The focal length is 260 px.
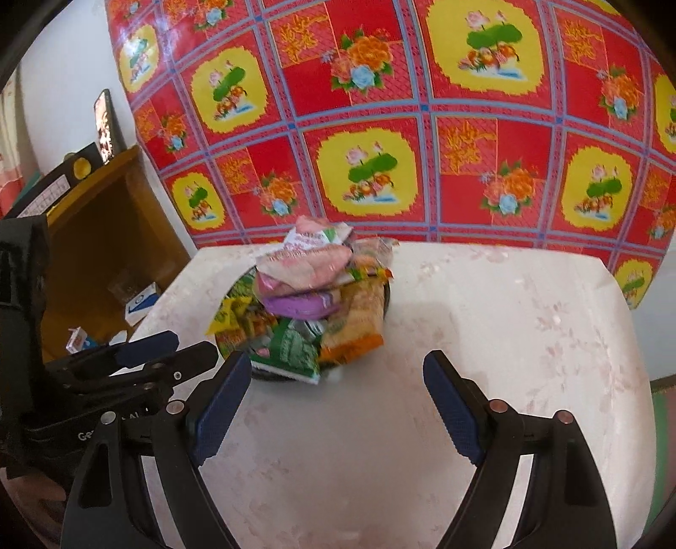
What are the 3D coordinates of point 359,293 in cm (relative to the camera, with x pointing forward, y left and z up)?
(21.0, -1.8, -0.9)

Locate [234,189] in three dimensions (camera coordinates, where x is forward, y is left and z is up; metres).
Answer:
(0.346, 0.152, 0.138)

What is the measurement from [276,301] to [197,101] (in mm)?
297

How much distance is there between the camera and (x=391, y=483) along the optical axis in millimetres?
127

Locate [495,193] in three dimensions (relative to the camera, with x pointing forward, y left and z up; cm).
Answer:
(23.8, -17.5, 9.9)

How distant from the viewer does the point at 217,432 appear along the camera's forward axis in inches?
2.79

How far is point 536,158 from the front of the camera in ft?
0.624

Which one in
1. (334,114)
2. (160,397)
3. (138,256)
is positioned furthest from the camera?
(138,256)

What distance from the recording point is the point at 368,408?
0.171m

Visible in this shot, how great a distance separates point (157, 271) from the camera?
0.522 metres

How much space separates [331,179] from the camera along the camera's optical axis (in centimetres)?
29.5

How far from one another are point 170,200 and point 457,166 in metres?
0.469

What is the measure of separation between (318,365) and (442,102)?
26.0 centimetres

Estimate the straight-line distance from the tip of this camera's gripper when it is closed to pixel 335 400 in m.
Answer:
0.074

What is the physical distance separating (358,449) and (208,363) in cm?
11.5

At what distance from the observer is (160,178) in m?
0.365

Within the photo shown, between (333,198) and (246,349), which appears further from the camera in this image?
(333,198)

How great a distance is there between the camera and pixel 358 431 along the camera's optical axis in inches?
6.28

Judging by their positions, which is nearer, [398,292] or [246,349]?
[246,349]

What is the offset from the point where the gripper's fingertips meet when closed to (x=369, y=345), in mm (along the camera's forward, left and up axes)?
(29, -19, -2)

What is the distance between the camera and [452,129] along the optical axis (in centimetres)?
20.8

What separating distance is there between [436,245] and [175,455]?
294mm

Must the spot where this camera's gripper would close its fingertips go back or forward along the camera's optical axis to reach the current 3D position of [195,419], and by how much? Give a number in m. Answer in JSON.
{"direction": "back", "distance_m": 0.066}

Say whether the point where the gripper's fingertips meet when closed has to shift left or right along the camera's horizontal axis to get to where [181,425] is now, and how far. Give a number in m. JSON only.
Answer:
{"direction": "left", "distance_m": 0.050}

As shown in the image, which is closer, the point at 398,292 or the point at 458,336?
the point at 458,336

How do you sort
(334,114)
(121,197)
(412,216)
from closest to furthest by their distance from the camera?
(334,114) → (412,216) → (121,197)

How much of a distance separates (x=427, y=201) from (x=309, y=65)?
0.663 feet
